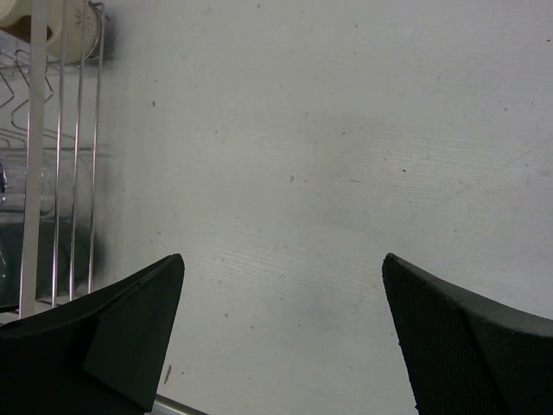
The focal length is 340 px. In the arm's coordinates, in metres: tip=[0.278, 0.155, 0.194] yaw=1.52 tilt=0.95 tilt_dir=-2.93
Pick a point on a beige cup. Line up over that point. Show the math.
Beige cup: pixel (73, 39)
Spot straight below the gripper: (348, 237)
Gap right in the picture ≈ -0.286 m
Gap up in the picture ≈ 0.213 m
Picture right, in the arm's axes = (cos(yaw), sin(yaw)) = (cos(1.52), sin(1.52)) = (0.051, 0.999)
Picture up, in the arm's axes = (-sin(yaw), cos(yaw)) = (-0.999, 0.051)
Move = gap right · picture right + gap up · picture up = -0.286 · (0.051, 0.999) + 0.213 · (-0.999, 0.051) = (-0.227, -0.275) m
Goal = tip + move = (0.278, 0.155) + (-0.227, -0.275) = (0.051, -0.120) m
Length of the move = √((-0.227)² + (-0.275)²) = 0.357 m
Already lined up (within 0.02 m)? 0.357 ≥ 0.02, so no
